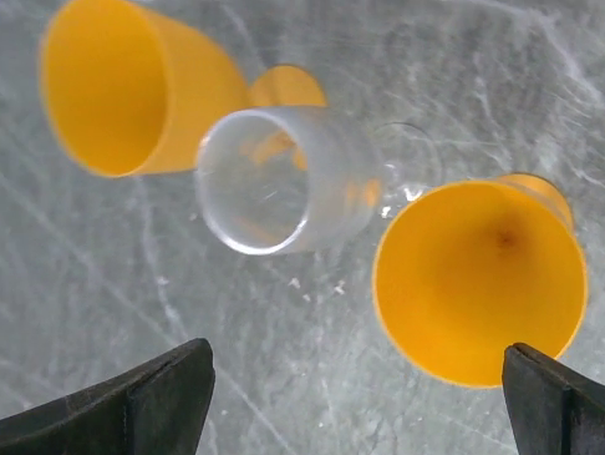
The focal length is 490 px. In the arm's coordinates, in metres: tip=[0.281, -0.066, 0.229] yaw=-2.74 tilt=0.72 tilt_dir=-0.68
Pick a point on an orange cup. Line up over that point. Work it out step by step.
Orange cup: at (136, 84)
Where the gripper would land: (450, 276)
Error right in the image ~ -0.179 m
Error up in the image ~ 0.096 m
Image right, in the arm's axes = (cos(yaw), sin(yaw)) = (cos(-2.74), sin(-2.74)) = (-0.920, -0.391)
Image up, in the arm's axes = (-sin(yaw), cos(yaw)) = (0.391, -0.920)
Move = error right * image right + error up * image up = -0.179 * (-0.920, -0.391) + 0.096 * (0.391, -0.920) = (0.202, -0.018) m
New position = tip + move = (0.281, -0.066) + (0.202, -0.018) = (0.483, -0.084) m
Distance to move = sqrt(0.202**2 + (-0.018)**2) = 0.203 m
Lined up before moving (within 0.02 m)? 0.203 >= 0.02, so no
